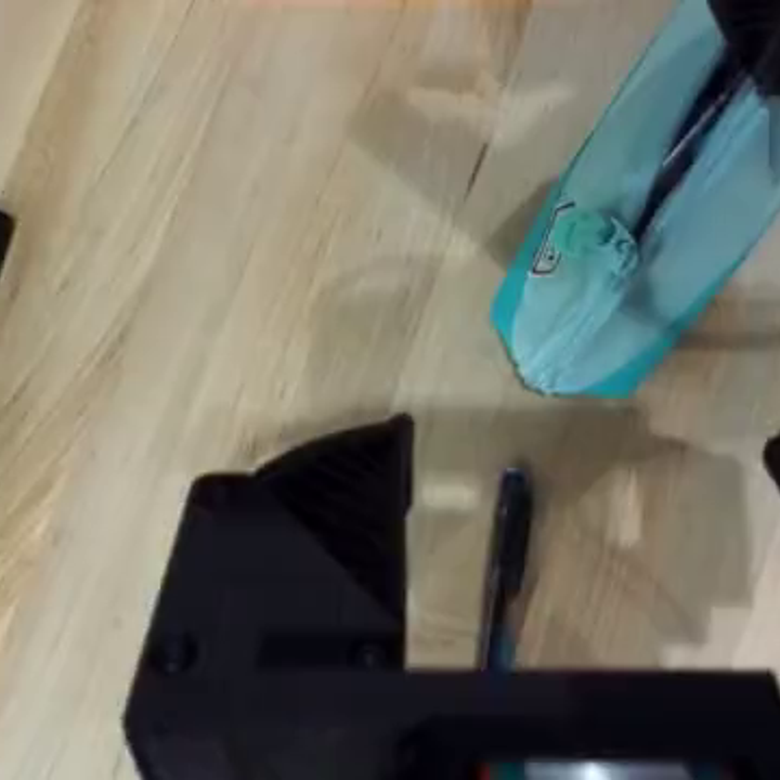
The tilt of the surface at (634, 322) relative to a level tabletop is 68 deg.
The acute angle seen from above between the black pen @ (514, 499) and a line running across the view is 82 deg.
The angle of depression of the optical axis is 80 deg.
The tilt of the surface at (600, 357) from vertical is 21 deg.
